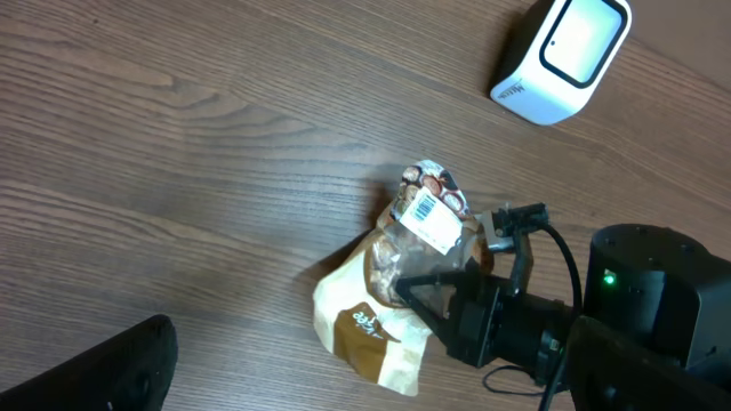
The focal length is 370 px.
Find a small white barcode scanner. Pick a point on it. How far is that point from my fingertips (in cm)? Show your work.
Where the fingertips would meet: pixel (364, 337), depth ~ 9.5 cm
Small white barcode scanner: pixel (564, 45), depth ~ 36.5 cm
Ahead = object depth - fingertip depth = 36.5 - 9.5 = 27.0 cm
Right of the fingertips ~ 19.6 cm
Down from the fingertips ~ -19.4 cm
Straight-line distance = sqrt(ahead**2 + right**2 + down**2) = sqrt(27.0**2 + 19.6**2 + (-19.4)**2) = 38.6 cm
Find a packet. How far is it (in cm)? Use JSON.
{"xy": [425, 239], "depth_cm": 30.7}
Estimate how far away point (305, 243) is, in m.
0.36
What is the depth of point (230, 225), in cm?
34.1
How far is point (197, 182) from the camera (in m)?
0.33
